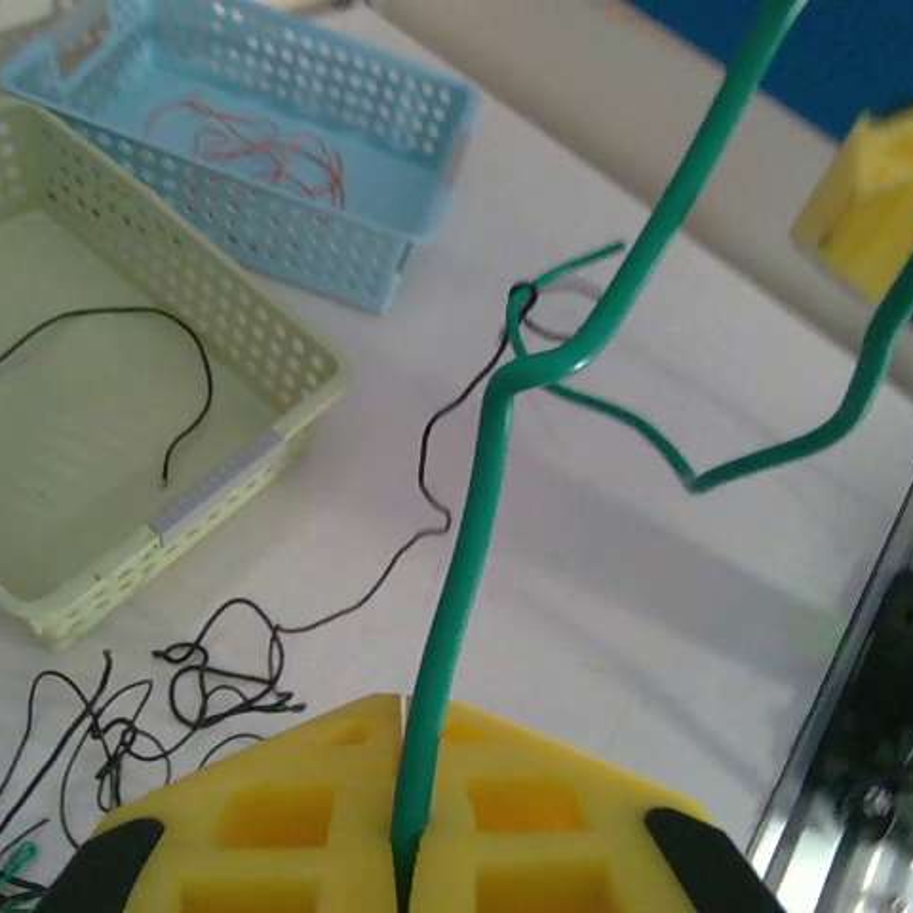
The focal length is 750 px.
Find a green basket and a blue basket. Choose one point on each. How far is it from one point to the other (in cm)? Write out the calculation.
Green basket: pixel (25, 465), depth: about 41.7 cm
Blue basket: pixel (242, 109), depth: about 63.3 cm
Gap across the image: about 31.0 cm
Depth gap = 63.3 - 41.7 = 21.6 cm
Straight-line distance = sqrt(gap across the image^2 + depth gap^2) = sqrt(31.0^2 + 21.6^2) = 37.8 cm
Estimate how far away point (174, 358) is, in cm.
48.1
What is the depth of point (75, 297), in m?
0.487
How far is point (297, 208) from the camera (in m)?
0.481
